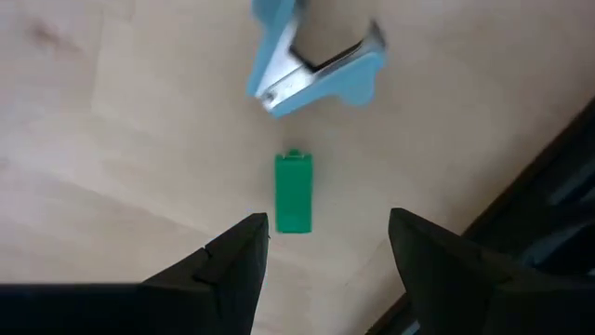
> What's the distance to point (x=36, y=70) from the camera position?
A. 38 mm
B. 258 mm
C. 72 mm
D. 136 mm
D
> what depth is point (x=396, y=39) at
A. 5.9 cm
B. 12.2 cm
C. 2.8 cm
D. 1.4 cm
B
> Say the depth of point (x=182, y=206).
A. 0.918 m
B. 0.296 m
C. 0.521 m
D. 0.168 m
D
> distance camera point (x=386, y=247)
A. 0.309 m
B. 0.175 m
B
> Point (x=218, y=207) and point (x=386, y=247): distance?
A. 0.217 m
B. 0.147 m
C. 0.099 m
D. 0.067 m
C
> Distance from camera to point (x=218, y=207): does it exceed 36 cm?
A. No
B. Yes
A
